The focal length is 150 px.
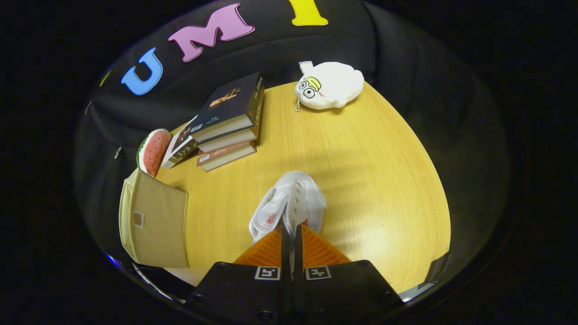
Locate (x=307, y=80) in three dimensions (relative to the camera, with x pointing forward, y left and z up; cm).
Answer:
(32.8, -4.5, 24.1)

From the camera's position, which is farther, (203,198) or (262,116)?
(262,116)

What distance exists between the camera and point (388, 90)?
0.61 m

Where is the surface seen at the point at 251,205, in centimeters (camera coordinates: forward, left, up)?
(28.5, 7.7, -9.8)

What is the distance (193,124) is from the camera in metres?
0.31

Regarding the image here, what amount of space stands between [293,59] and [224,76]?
0.33 metres

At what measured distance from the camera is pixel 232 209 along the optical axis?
29.1 cm

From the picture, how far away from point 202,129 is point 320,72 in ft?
1.06

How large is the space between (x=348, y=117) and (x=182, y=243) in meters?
0.57

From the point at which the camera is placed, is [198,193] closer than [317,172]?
No

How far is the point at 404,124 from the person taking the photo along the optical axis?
273 mm

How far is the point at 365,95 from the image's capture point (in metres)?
0.36

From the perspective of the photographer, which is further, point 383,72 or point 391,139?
point 383,72

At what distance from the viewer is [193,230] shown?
28.6cm

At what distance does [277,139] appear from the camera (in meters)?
0.36

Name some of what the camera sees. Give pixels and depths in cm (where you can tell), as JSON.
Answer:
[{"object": "round yellow wooden table", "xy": [371, 172], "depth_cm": 24.4}, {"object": "beige fabric storage box", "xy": [152, 222]}, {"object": "white lace-up canvas shoe", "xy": [289, 206]}]

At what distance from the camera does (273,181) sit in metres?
0.30

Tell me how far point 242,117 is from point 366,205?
292 mm
